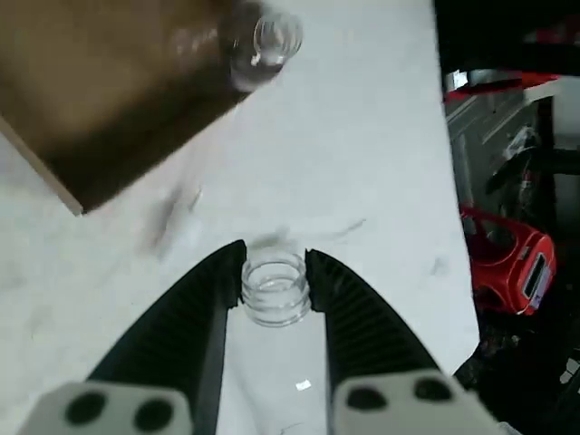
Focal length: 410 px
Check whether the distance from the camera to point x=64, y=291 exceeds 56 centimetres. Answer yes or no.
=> No.
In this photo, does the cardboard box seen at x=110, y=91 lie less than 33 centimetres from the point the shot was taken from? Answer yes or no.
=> Yes.
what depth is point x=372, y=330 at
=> 9.9 centimetres.
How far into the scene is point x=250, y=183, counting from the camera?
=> 30.6 centimetres.
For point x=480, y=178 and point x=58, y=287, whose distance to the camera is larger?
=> Point x=480, y=178.
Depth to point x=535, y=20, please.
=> 45.0 centimetres.
